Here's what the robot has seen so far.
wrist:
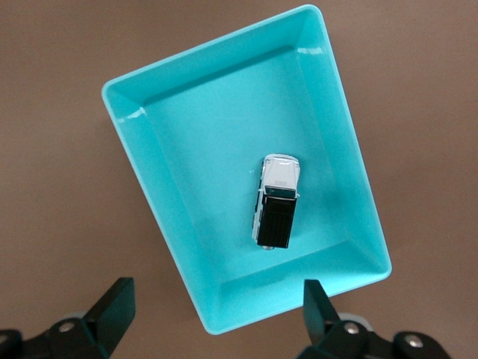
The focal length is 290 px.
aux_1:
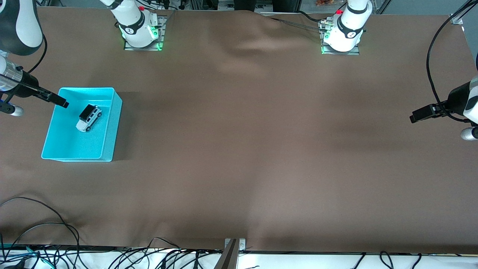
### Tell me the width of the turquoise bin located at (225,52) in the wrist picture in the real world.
24.3 centimetres

